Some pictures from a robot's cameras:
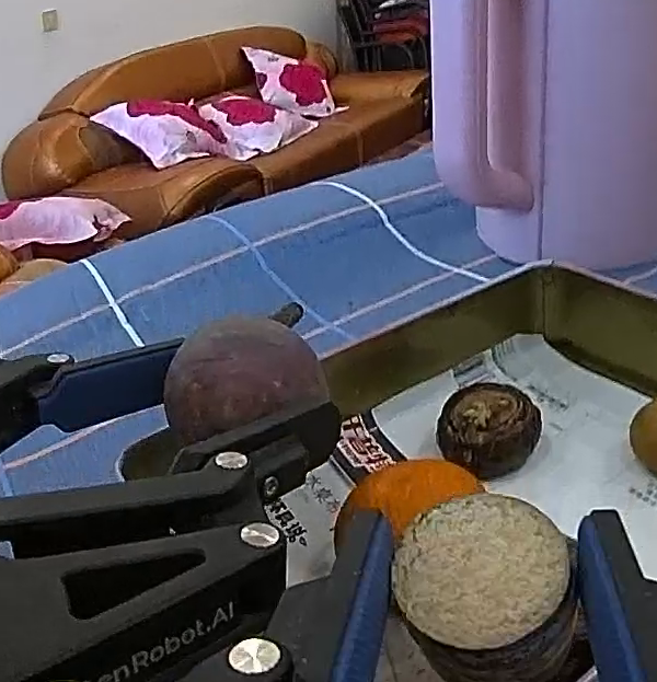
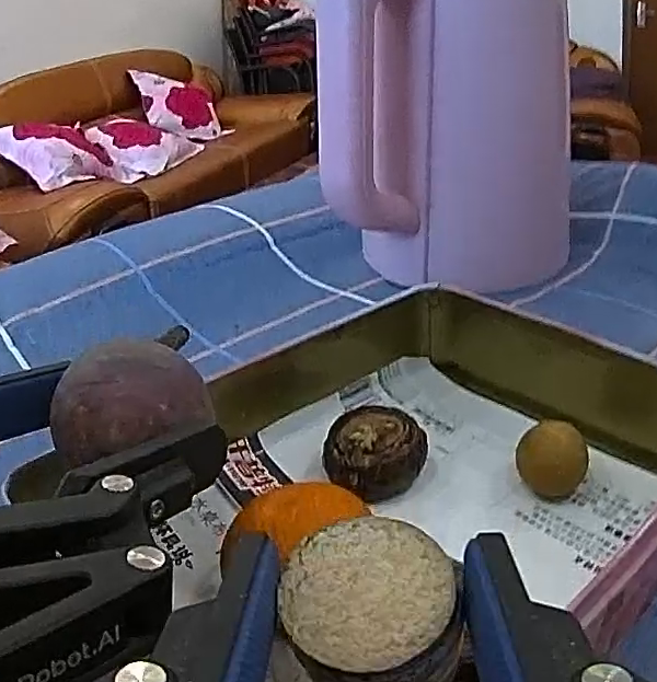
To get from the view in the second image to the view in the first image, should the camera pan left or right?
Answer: left
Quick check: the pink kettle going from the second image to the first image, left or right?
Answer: right
